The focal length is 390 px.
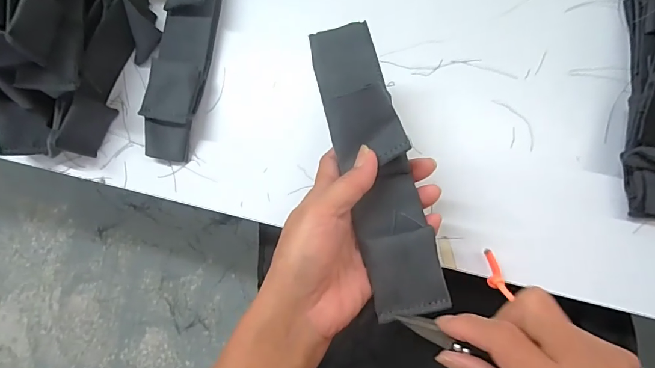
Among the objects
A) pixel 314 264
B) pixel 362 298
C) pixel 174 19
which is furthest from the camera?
pixel 174 19

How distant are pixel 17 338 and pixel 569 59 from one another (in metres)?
1.71

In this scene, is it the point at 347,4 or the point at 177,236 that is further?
the point at 177,236

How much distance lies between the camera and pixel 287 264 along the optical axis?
8.25 inches

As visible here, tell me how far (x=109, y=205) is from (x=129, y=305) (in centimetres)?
31.8

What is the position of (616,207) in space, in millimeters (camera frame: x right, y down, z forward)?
(224, 19, 315)

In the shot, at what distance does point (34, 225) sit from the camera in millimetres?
1262

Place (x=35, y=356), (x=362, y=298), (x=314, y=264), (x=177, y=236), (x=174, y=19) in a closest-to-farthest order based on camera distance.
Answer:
(x=314, y=264) → (x=362, y=298) → (x=174, y=19) → (x=177, y=236) → (x=35, y=356)

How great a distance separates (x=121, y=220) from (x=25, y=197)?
1.164 ft

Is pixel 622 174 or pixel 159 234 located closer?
pixel 622 174

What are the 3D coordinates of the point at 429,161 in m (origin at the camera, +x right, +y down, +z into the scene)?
(0.067, -0.015, 0.262)

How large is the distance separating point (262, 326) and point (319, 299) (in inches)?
1.37

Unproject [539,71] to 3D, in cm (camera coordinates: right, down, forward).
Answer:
(17.1, -9.1, 32.9)

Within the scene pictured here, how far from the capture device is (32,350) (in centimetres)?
128.0

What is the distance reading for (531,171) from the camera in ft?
1.07

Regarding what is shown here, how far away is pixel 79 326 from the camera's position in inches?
48.24

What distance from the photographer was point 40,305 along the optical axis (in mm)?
1246

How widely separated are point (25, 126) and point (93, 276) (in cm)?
104.7

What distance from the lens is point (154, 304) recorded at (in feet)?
3.86

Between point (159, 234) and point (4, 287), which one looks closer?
point (159, 234)

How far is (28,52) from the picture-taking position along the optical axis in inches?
11.16

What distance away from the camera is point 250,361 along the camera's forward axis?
0.21m

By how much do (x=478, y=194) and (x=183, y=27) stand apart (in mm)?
296
